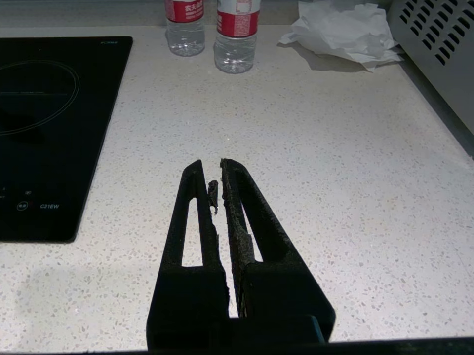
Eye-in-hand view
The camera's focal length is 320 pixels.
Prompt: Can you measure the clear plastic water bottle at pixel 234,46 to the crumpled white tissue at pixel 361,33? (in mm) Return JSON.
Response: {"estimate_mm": 222}

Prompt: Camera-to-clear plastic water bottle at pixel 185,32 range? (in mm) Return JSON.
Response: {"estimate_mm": 522}

